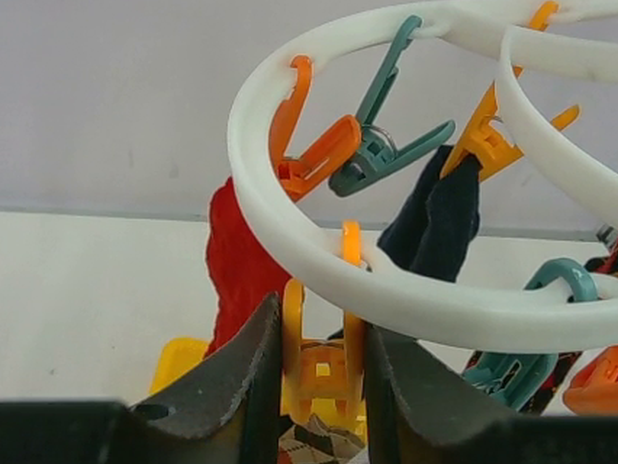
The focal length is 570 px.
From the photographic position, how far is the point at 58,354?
56.4cm

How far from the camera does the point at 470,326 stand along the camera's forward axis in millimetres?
102

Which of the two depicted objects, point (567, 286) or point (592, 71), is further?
point (592, 71)

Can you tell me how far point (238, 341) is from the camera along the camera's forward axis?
10.9 cm

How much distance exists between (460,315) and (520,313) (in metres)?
0.011

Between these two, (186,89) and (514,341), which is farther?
(186,89)

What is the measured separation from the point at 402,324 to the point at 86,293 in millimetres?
571

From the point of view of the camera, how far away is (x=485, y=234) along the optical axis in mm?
863

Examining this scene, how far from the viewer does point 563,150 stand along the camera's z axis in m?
0.128

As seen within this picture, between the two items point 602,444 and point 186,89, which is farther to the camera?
point 186,89

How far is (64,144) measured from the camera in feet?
2.072

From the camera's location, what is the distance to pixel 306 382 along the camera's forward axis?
0.423 ft

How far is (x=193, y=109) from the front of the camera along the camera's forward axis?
62.4cm

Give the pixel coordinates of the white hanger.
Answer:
(437, 300)

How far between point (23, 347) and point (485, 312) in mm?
563

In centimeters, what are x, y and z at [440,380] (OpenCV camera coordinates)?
(2.1, 2.3, 8.9)

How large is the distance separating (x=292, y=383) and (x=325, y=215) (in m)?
0.659

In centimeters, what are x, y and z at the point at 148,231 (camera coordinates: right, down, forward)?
(-19.3, -0.1, 69.2)
